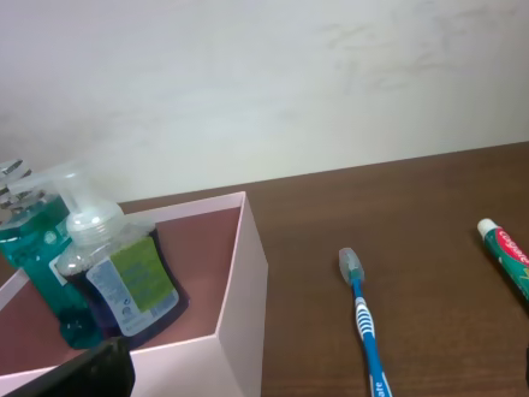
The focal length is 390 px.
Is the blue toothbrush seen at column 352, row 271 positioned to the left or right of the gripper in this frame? right
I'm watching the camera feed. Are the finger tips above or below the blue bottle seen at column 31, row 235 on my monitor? below
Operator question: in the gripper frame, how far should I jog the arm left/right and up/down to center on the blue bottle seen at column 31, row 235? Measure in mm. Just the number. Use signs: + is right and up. [-232, -73]
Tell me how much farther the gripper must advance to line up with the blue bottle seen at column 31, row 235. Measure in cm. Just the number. 20.3
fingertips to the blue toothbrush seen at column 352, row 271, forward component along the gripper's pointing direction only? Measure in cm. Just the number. 24.2
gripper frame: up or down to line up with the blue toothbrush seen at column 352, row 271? down
